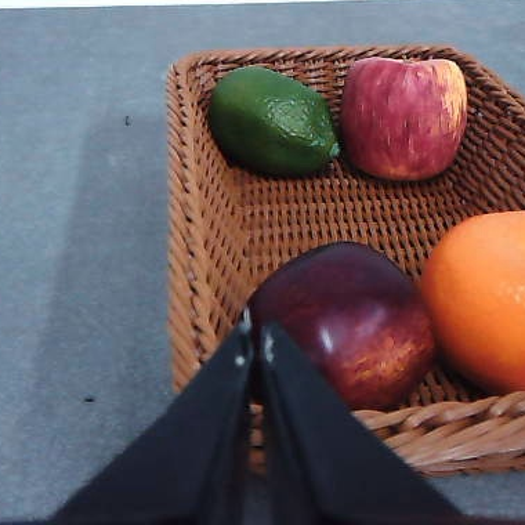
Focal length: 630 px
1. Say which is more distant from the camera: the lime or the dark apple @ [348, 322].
lime
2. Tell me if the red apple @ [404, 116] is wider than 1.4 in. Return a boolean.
True
